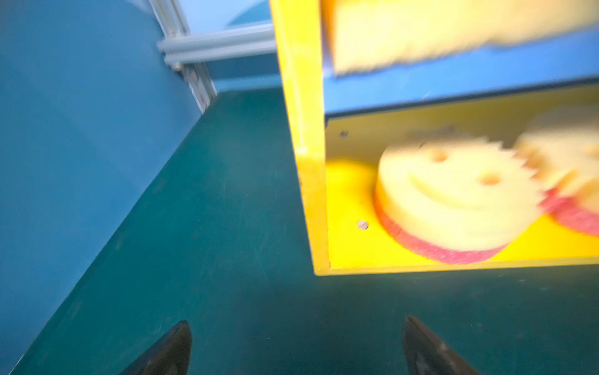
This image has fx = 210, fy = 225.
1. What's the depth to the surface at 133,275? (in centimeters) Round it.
20 cm.
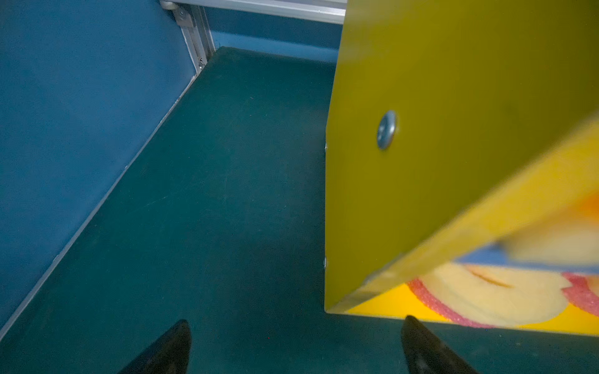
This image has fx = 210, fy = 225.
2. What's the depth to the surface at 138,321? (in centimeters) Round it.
16 cm.
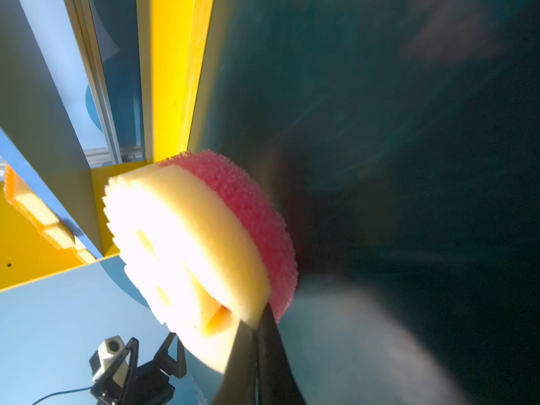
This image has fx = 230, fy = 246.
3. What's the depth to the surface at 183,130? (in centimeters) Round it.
23 cm.
